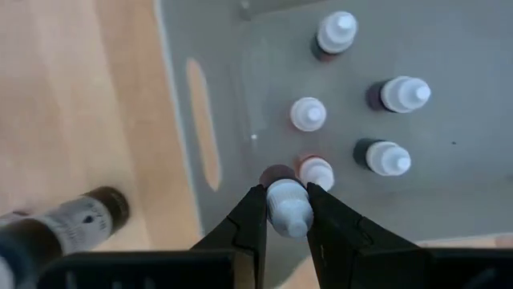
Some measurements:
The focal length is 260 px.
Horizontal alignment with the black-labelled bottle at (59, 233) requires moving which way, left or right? Left, judging by the image.
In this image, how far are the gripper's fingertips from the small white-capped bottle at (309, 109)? The gap is 5.7 centimetres.
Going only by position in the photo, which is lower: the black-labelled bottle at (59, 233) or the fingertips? The black-labelled bottle at (59, 233) is lower in the photo.
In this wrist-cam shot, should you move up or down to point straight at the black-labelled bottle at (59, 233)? I'd say down.
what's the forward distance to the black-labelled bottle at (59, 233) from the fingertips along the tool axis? 1.0 centimetres.
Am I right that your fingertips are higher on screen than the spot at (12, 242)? Yes.
